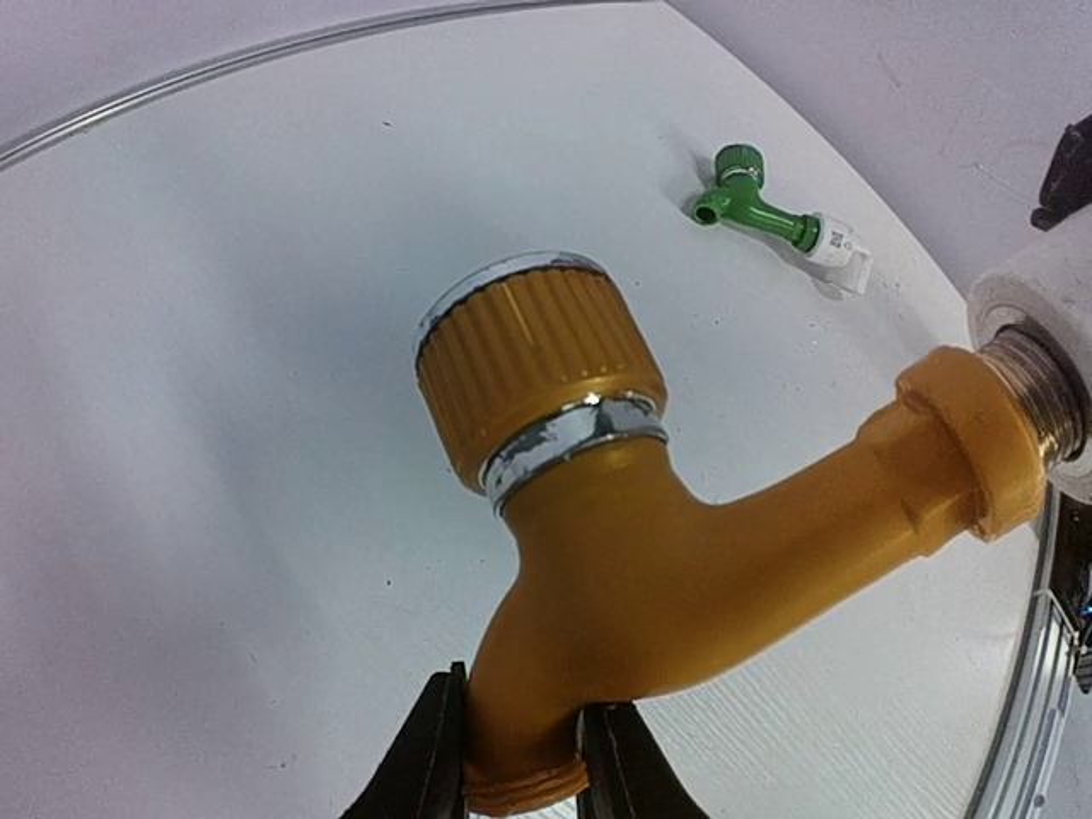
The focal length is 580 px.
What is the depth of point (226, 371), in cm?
22.7
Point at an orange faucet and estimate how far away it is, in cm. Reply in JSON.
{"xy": [650, 587], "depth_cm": 7.2}
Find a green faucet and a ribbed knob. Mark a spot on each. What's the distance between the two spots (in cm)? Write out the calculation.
Green faucet: pixel (737, 203), depth ~ 37.8 cm
Ribbed knob: pixel (536, 336), depth ~ 8.2 cm
Gap across the image ~ 19.4 cm
Depth gap = 37.8 - 8.2 = 29.6 cm
Distance = sqrt(gap across the image**2 + depth gap**2) = sqrt(19.4**2 + 29.6**2) = 35.4 cm
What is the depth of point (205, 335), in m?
0.230
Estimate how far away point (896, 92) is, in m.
0.486
